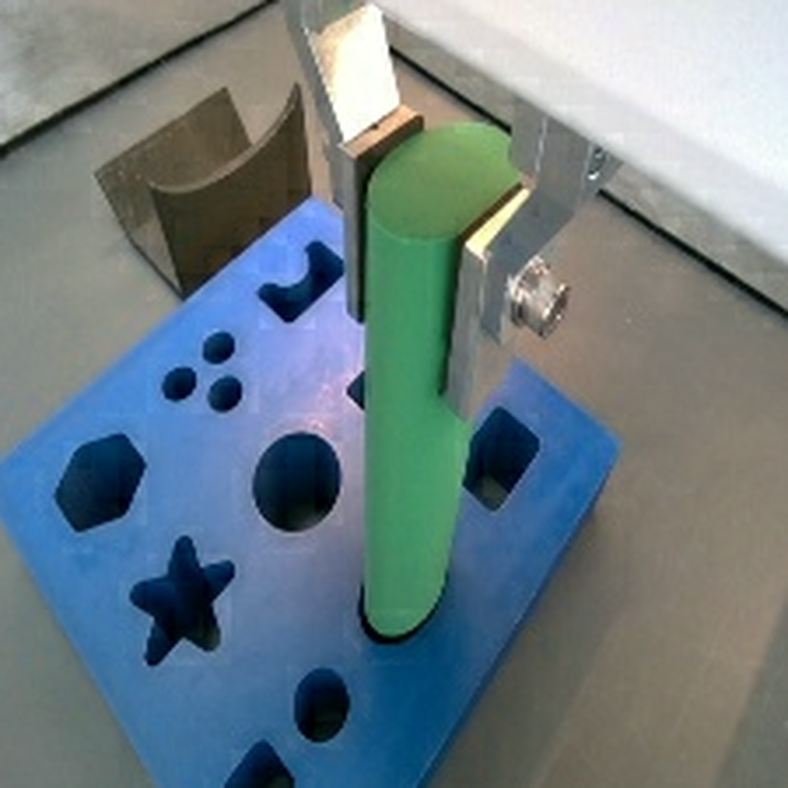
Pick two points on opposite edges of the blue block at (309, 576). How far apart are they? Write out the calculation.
True size ≈ 23.1 cm
Opposite edges: (81, 394), (470, 704)
Size in pixels = √((470 − 81)² + (704 − 394)²) = 497 px
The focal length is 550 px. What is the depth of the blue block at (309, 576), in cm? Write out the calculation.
Distance = focal length × true size / size in pixels = 550 × 23.1 / 497 = 25.6 cm
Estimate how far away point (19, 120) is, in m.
0.469
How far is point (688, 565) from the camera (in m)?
0.302
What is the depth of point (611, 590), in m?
0.296
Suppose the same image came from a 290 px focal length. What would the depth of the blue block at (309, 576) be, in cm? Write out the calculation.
Distance = focal length × true size / size in pixels = 290 × 23.1 / 497 = 13.5 cm
